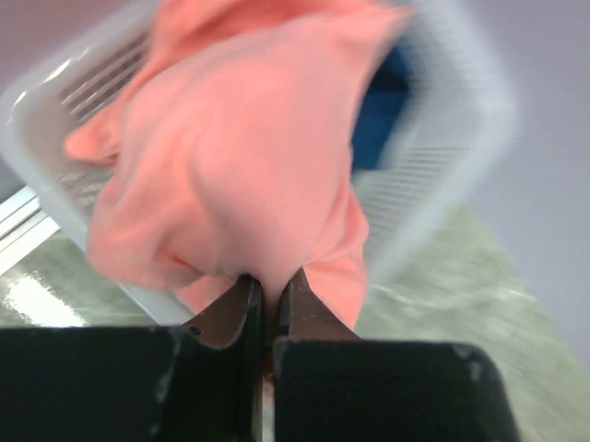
If you measured from the camera, how much farther would point (587, 314) be than point (442, 203)? In centimetres, please.
=> around 13.6 centimeters
If you measured from the camera, how much farther would point (458, 206) be than point (545, 182)? In centimetres, please.
=> around 7.2 centimeters
If you measured from the camera, how much farther would point (568, 122) be than point (384, 406)? In centimetres, please.
=> around 28.2 centimeters
Could you work out the distance between point (458, 206) and point (442, 203)? In centimetres, please.
=> around 15.1 centimeters
I'd like the distance from the camera to point (450, 35). In centimetres, please.
=> around 32.2 centimeters
Between point (450, 35) and point (384, 406), what's the distance? In centimetres, please.
=> around 37.0 centimeters
Please give distance of point (568, 122) from point (587, 314). In centimetres, please.
=> around 27.4 centimeters
